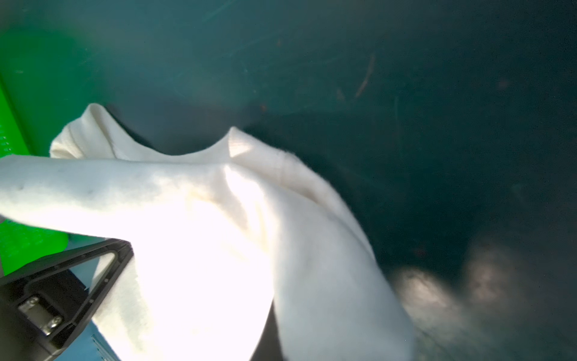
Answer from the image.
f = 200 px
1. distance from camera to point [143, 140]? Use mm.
Roughly 138 mm.
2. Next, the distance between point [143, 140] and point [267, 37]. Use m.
Roughly 0.11 m in a straight line.
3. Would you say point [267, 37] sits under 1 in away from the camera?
Nope
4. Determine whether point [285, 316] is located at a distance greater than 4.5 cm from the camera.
Yep
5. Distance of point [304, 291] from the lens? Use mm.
That's 68 mm.
